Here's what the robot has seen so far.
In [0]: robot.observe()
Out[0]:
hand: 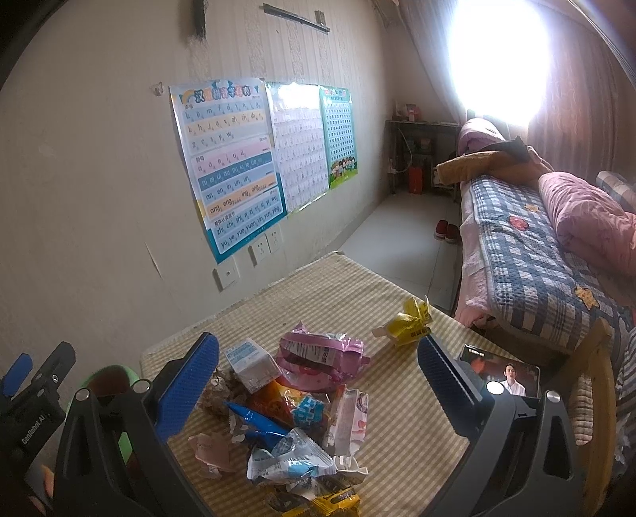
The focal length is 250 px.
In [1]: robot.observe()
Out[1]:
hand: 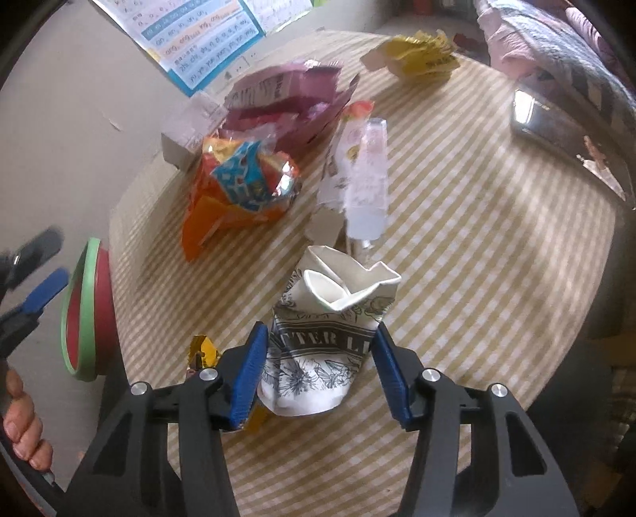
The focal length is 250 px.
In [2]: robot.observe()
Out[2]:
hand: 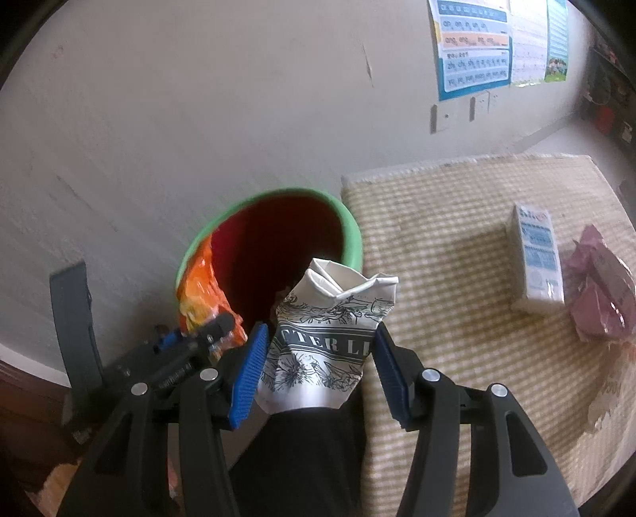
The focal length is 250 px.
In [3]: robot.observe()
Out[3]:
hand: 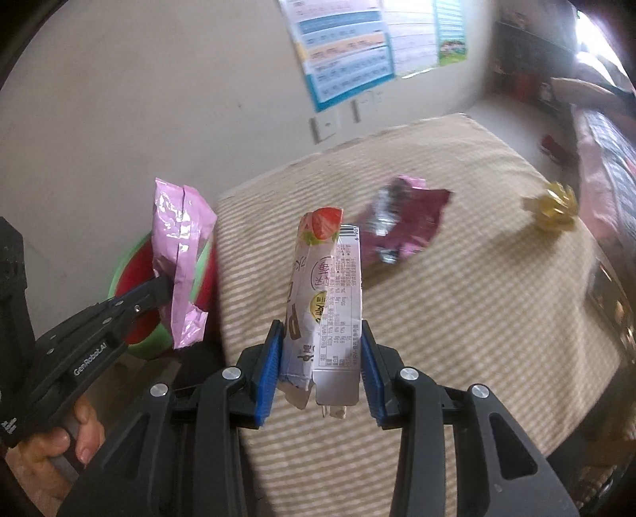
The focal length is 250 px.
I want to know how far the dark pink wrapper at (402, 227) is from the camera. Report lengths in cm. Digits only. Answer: 23.4
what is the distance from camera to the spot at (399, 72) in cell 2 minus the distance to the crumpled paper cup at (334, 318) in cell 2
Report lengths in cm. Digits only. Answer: 25.3
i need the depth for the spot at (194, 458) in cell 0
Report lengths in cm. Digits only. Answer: 23.3
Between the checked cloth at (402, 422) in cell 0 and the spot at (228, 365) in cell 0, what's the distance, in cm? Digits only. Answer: 29.2
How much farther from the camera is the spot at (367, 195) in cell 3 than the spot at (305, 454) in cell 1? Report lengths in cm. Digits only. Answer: 19.1
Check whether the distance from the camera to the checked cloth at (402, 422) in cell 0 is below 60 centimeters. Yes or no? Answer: yes
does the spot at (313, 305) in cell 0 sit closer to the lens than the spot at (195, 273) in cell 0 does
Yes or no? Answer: yes
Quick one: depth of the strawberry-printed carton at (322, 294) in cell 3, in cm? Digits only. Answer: 10.4
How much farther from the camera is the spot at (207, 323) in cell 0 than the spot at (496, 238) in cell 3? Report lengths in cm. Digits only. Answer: 22.7
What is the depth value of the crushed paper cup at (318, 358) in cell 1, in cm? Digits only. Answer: 11.0
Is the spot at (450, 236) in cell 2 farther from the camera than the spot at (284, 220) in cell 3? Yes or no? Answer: no
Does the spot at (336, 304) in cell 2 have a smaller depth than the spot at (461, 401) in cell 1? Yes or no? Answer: no
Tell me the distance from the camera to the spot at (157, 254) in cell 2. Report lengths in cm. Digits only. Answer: 48.0
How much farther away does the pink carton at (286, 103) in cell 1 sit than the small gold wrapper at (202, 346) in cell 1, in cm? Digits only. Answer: 2.4
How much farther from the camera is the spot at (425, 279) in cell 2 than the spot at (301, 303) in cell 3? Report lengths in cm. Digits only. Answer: 12.6
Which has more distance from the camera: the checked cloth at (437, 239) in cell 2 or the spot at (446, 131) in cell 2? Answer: spot at (446, 131) in cell 2
